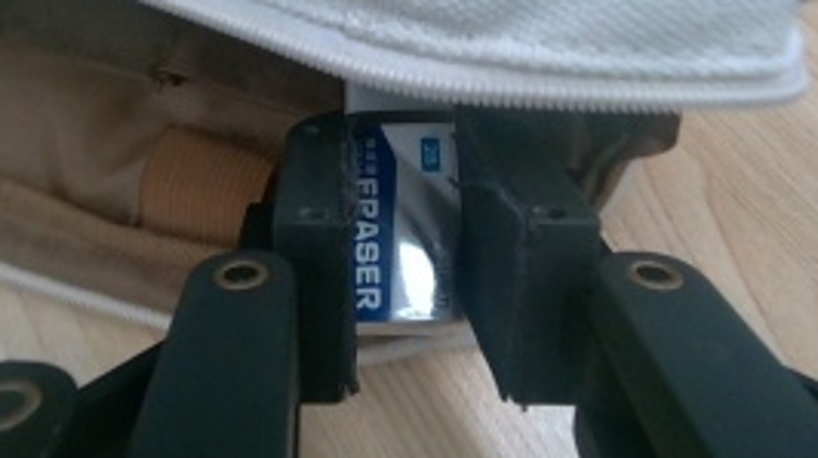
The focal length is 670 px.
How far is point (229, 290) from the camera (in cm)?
6.7
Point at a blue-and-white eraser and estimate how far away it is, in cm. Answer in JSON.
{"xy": [404, 235], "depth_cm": 9.4}
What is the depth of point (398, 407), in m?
0.12
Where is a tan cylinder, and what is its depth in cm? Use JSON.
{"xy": [195, 179], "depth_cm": 13.1}
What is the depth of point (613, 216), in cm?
13.9
